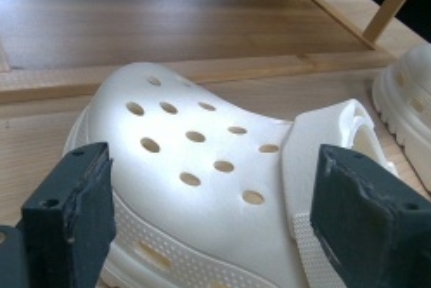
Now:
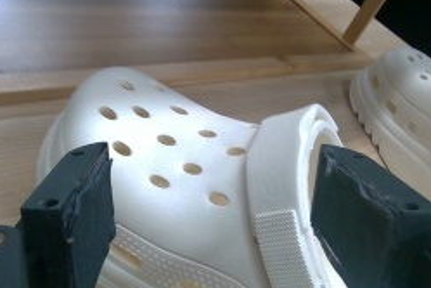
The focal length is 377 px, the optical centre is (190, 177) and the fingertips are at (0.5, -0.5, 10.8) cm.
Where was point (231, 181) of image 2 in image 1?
[265, 179]
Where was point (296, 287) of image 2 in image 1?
out of view
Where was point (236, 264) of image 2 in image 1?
[271, 266]
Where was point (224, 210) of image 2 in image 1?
[258, 209]
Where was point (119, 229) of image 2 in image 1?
[148, 228]
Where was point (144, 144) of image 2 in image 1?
[173, 141]
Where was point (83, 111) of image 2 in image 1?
[110, 107]
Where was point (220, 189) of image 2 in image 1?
[254, 188]
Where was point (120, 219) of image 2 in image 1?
[149, 218]
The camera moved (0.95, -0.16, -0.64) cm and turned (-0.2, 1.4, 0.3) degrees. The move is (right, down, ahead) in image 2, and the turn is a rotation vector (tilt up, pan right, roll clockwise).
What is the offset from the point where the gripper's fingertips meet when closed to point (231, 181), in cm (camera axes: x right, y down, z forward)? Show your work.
In image 1: (265, 179)
Lens distortion: small
With the camera's turn undone = (265, 179) rotated by (0.2, -1.4, -0.3) degrees = (255, 177)
Parallax in x = 255 - 231 = 24 px
Pixels from centre = 255 - 190 = 65 px
Depth = (focal length * move right - pixels from centre * move ahead) / parallax = (377 * 0.95 - 65 * (-0.64)) / 24 = (358.15 - (-41.6)) / 24 = 399.75 / 24 = 16.7 cm
Right of the camera = (x - centre x) * depth / focal length = (231 - 190) * 16.7 / 377 = 1.8 cm
Down from the camera = (y - centre y) * depth / focal length = (181 - 177) * 16.7 / 377 = 0.2 cm
Offset = (right, down, depth) - fingertips = (1.8, 0.2, 16.7) - (0.5, -0.5, 10.8) = (1.3, 0.7, 5.9) cm
Would closing now pinch that exact spot? no
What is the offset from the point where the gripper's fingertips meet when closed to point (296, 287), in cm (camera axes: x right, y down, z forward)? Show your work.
In image 1: out of view, so can't triangulate
Depth by eye: about 13.9 cm
Right of the camera = (x - centre x) * depth / focal length = (296 - 190) * 13.9 / 377 = 3.9 cm
Down from the camera = (y - centre y) * depth / focal length = (287 - 177) * 13.9 / 377 = 4.1 cm
Offset = (right, down, depth) - fingertips = (3.9, 4.1, 13.9) - (0.5, -0.5, 10.8) = (3.4, 4.6, 3.1) cm
Would closing now pinch that exact spot? no
